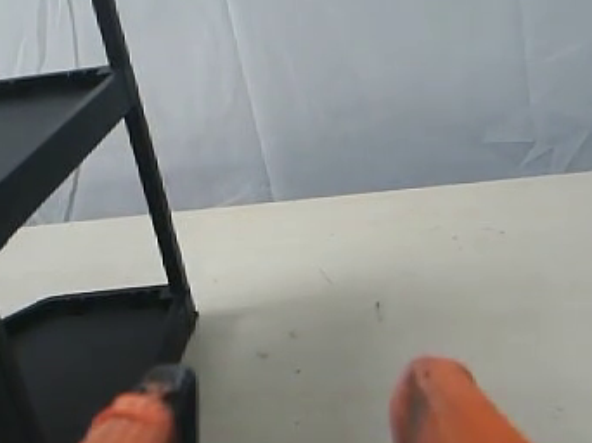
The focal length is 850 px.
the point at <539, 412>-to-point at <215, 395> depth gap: 68 millimetres
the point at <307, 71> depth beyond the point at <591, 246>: 218 millimetres
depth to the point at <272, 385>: 503 millimetres
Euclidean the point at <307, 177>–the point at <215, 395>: 373 millimetres
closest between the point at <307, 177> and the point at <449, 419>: the point at <449, 419>
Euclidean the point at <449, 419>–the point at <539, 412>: 363 millimetres
